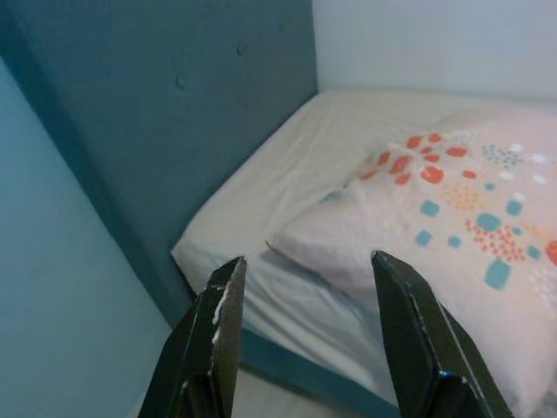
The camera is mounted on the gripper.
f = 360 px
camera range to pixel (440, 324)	3.1 inches
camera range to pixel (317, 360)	25.1 inches
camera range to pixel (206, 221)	28.9 inches
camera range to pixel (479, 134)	23.7 inches
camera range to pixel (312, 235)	21.3 inches
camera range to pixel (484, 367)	2.8 inches
